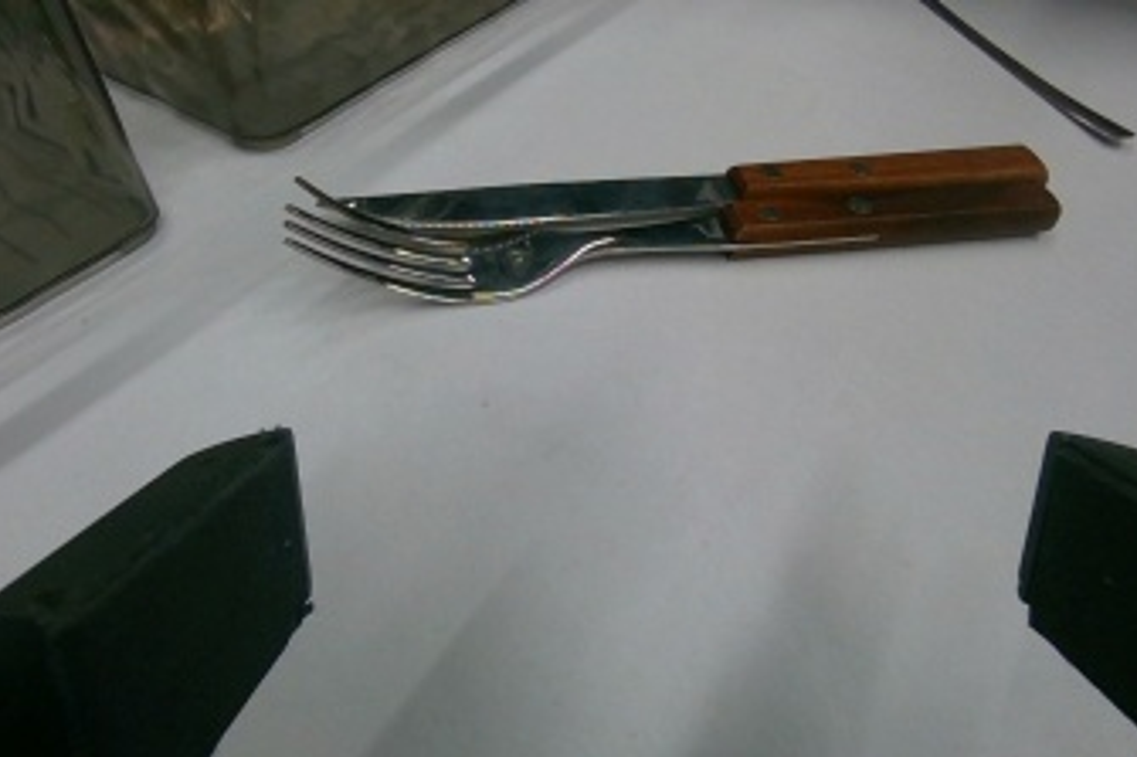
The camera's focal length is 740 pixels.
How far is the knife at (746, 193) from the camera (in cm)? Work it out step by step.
True span: about 18.2 cm
Edges: (383, 220), (1046, 171)
Span in pixels = sqrt((1046 - 383)^2 + (220 - 171)^2) = 665 px
Depth = focal length * true span / span in pixels = 740 * 18.2 / 665 = 20.3 cm
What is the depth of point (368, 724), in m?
0.12
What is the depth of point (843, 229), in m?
0.19
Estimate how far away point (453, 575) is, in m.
0.13
